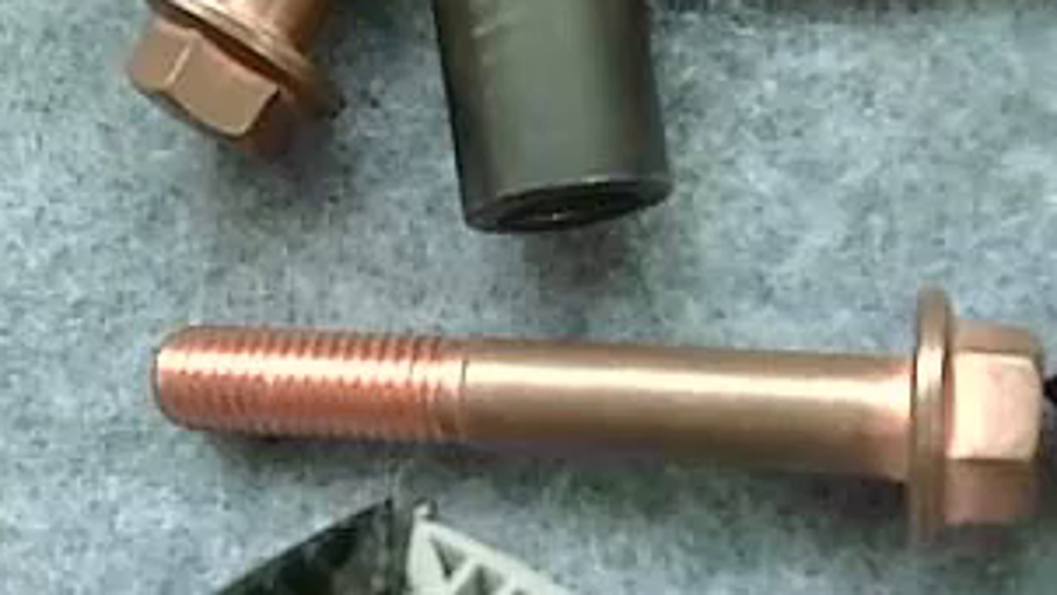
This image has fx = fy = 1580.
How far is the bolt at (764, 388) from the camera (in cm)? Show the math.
Physical size: about 6.2 cm
Opposite edges: (313, 329), (1042, 425)
Size in the image = sqrt((1042 - 313)^2 + (425 - 329)^2) = 735 px
Distance from the camera = focal length * physical size / size in the image = 1580 * 6.2 / 735 = 13.3 cm
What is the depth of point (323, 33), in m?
0.149
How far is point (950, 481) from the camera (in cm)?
11.9
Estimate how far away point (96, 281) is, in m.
0.153
